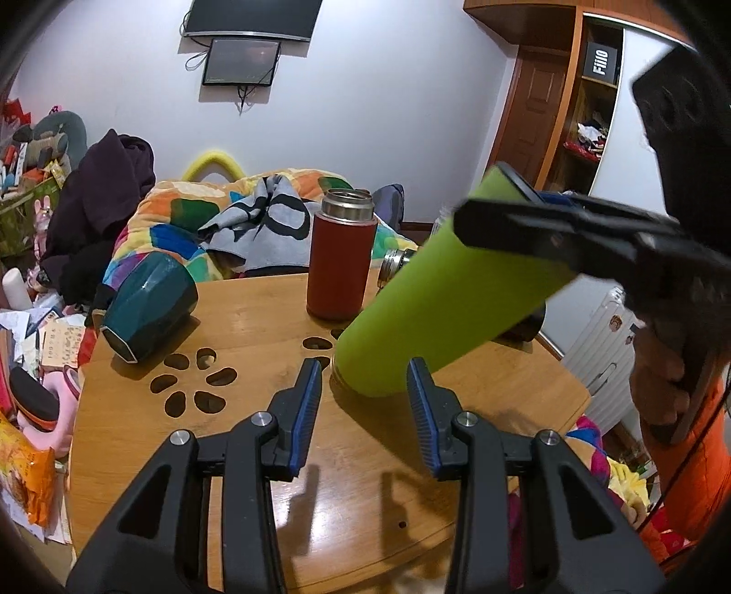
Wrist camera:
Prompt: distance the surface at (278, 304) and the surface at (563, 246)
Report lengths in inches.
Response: 11.1 in

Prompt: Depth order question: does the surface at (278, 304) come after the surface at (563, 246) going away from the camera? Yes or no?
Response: yes

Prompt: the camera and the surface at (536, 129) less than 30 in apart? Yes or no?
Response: no

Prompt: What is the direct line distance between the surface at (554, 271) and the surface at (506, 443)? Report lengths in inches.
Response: 2.6 in

